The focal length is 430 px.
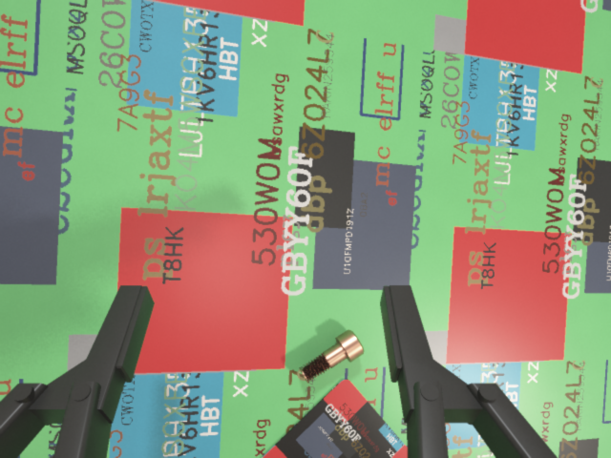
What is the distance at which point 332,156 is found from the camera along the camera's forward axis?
0.637 ft

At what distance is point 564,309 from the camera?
0.749 feet

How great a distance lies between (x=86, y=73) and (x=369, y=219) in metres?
0.131

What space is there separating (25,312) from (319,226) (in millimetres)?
121

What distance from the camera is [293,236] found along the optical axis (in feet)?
0.626

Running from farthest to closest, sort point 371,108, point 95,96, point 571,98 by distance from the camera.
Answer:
point 571,98, point 371,108, point 95,96

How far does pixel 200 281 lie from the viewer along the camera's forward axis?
181 mm

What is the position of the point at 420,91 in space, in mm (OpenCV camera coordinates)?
(54, -65, 204)

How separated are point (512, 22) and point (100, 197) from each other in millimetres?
209

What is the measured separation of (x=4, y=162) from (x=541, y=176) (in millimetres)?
241

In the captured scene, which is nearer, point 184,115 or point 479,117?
point 184,115

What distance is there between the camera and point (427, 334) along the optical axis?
0.208 m

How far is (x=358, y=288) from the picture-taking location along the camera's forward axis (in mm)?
199

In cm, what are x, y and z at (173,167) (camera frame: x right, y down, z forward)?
(-5.4, -2.5, 17.7)

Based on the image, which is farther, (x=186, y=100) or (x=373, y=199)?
(x=373, y=199)

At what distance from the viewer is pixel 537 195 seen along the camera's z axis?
22.2 centimetres

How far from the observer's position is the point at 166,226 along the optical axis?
17.7 centimetres
